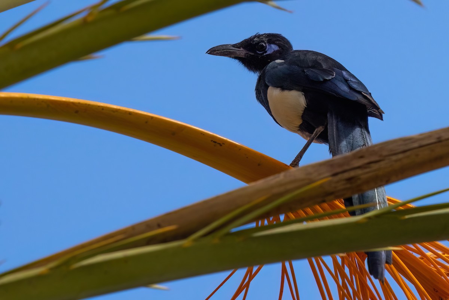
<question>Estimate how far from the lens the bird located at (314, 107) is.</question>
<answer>Roughly 0.658 m.</answer>
